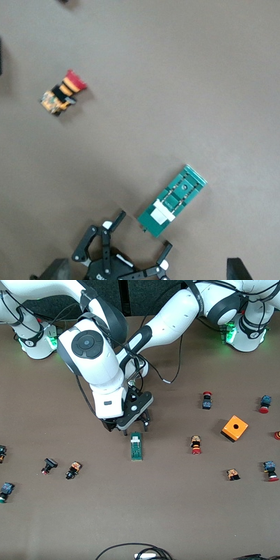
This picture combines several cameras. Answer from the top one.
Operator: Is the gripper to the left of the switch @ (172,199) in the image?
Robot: yes
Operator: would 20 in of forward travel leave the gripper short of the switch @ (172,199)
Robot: no
